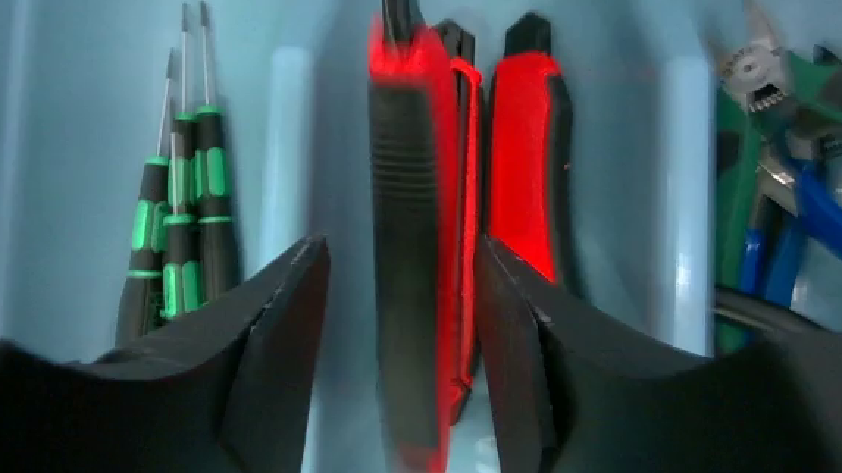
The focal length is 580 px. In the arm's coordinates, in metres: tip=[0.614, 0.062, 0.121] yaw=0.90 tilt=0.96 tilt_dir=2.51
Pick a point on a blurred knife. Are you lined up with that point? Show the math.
Blurred knife: at (409, 257)
Going straight down, the gripper lands at: (399, 248)
Offset right in the picture: about 0.003 m
Offset up in the picture: about -0.002 m
Picture right, in the arm's axes = (cos(yaw), sin(yaw)) = (cos(0.90), sin(0.90)) = (0.622, 0.783)
Picture up, in the arm's axes = (-sin(yaw), cos(yaw)) = (-0.783, 0.622)
Move = offset right * picture right + offset up * picture up = 0.003 * (0.622, 0.783) + (-0.002) * (-0.783, 0.622) = (0.003, 0.001) m
Target = tip + move = (0.614, 0.062) + (0.003, 0.001) = (0.617, 0.063) m
Distance to move = sqrt(0.003^2 + 0.001^2) = 0.003 m
Lined up (within 0.02 m)? 0.003 < 0.02, so yes
